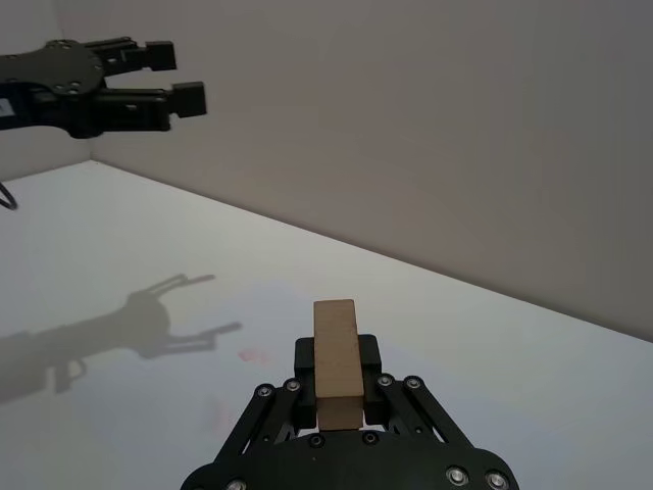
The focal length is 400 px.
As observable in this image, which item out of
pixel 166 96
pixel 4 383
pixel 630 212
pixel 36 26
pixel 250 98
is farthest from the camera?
pixel 36 26

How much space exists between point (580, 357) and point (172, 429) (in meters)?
0.34

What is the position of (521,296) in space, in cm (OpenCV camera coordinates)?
(20.7, 5.5, 42.8)

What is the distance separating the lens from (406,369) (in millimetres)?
326

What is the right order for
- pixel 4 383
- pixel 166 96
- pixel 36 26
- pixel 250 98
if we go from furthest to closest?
1. pixel 36 26
2. pixel 250 98
3. pixel 4 383
4. pixel 166 96

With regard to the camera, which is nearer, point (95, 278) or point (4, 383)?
point (4, 383)

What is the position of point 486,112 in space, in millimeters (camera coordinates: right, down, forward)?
(148, -124, 374)

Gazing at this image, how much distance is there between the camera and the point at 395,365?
12.91 inches

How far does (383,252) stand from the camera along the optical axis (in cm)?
49.4

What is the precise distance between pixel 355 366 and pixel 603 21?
1.102ft

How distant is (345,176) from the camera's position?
47.8 centimetres

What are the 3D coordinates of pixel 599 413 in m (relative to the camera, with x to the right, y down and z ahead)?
(0.206, 0.129, 0.302)

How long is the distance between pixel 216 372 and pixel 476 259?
0.29 meters

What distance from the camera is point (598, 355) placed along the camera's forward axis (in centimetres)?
35.3

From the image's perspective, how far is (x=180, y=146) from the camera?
0.60 meters

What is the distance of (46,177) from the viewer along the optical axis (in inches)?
24.71

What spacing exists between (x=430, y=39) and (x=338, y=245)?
0.24 metres

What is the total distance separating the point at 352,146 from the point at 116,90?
0.882ft

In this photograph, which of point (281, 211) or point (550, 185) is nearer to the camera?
point (550, 185)

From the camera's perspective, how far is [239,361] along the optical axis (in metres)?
0.32

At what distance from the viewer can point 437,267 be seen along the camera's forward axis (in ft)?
1.53

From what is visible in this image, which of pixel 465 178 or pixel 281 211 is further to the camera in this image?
pixel 281 211

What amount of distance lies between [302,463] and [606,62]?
0.37 m
